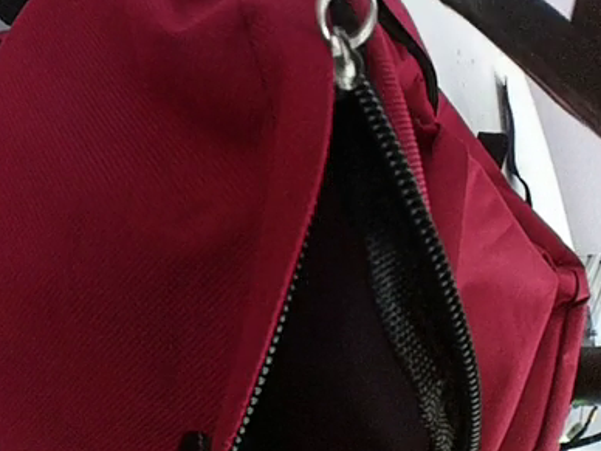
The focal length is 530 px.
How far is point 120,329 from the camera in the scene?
112 mm

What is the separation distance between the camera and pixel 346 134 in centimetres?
9.8

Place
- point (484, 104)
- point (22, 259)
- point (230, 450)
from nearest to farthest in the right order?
point (230, 450) → point (22, 259) → point (484, 104)

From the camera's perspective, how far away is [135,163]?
0.115 m

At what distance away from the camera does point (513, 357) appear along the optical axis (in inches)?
12.62

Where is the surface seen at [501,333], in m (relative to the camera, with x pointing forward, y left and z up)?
(0.315, -0.128, -0.069)

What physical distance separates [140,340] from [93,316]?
1.4 cm

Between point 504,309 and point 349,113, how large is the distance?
26.5 centimetres

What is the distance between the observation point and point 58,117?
0.122 metres

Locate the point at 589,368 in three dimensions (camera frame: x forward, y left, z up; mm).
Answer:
(473, -296, -147)

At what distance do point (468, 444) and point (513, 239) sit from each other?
10.16 inches

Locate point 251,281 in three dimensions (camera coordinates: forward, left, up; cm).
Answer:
(10.2, 0.9, -1.1)

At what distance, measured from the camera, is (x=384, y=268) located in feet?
0.334

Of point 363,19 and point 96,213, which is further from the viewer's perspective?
point 96,213

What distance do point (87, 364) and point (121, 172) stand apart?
0.047m

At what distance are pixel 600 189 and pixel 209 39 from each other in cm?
61.8

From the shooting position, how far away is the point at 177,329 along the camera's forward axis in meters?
0.108

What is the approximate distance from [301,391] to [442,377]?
1.16 inches

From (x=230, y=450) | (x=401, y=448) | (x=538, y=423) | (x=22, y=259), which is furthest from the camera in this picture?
(x=538, y=423)

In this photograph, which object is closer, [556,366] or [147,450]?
[147,450]

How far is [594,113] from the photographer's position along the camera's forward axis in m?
0.079

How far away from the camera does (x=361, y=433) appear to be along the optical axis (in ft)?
0.346

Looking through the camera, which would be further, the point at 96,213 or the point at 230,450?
the point at 96,213
